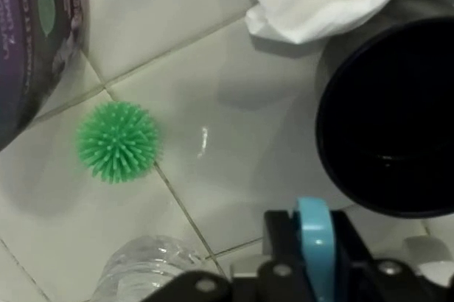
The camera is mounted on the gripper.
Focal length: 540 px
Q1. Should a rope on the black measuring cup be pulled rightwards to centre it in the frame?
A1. No

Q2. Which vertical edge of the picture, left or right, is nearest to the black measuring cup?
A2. Right

